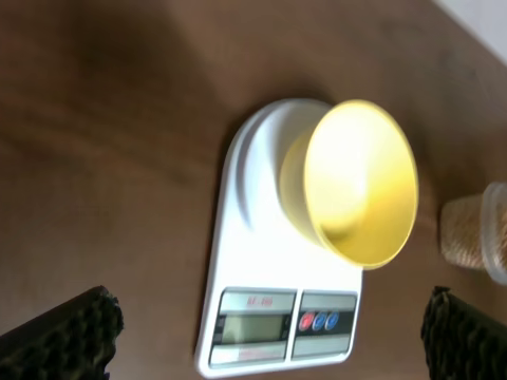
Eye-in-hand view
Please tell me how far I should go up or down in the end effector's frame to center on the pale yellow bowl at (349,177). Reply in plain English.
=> Move 49 mm down.
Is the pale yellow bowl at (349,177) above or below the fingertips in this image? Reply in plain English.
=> In the image, the pale yellow bowl at (349,177) is above the fingertips.
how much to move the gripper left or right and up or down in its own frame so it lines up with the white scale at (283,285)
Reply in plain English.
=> It's 7 mm right and 114 mm down in the gripper's frame.
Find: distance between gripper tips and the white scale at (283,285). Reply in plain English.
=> That's about 179 mm.
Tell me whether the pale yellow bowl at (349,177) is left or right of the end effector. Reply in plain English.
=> The answer is right.
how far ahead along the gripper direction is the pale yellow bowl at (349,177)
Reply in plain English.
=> I'd say 201 mm.
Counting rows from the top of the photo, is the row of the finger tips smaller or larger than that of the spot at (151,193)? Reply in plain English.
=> The row number is larger for the finger tips.
